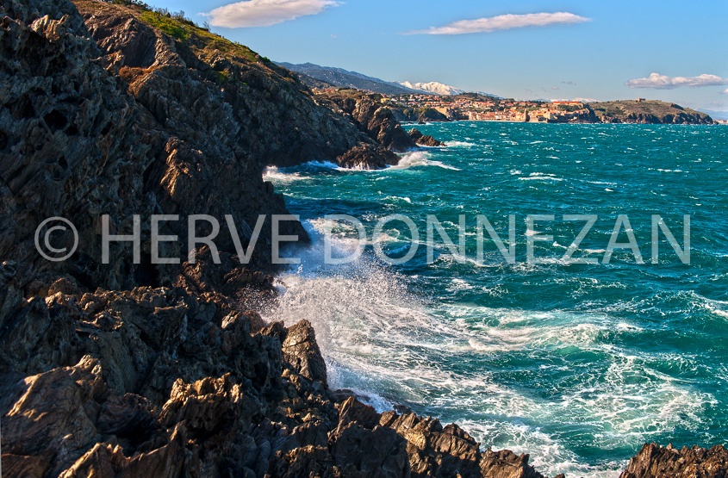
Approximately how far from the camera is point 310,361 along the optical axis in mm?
22828

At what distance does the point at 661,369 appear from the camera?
1081 inches

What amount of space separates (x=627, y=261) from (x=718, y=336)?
43.3 feet

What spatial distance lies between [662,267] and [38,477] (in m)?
43.4

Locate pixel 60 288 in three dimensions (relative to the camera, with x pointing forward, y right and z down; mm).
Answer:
(18391, -9784, 1612)

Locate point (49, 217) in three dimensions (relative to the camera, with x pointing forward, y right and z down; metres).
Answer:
(21.06, -11.62, -0.80)

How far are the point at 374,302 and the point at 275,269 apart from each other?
7457 millimetres

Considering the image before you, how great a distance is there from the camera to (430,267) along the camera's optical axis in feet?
135

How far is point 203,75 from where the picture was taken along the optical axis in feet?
228

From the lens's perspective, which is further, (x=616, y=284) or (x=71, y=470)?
(x=616, y=284)

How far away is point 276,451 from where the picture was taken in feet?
42.8

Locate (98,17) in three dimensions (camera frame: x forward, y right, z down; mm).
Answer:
(68188, -31741, -26485)

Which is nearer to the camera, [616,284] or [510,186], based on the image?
[616,284]

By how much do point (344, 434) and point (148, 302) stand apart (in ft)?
25.5

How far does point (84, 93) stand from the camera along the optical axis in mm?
23703

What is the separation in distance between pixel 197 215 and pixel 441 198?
39.4 metres

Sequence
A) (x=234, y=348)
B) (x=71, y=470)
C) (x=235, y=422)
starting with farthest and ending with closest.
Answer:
(x=234, y=348)
(x=235, y=422)
(x=71, y=470)

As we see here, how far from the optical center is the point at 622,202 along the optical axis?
219 feet

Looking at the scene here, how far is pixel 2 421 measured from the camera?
9219 millimetres

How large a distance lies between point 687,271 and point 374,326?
84.7 ft

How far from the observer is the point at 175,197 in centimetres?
3188

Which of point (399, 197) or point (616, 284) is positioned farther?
point (399, 197)

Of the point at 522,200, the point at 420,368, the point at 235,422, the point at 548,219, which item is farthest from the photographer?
the point at 522,200
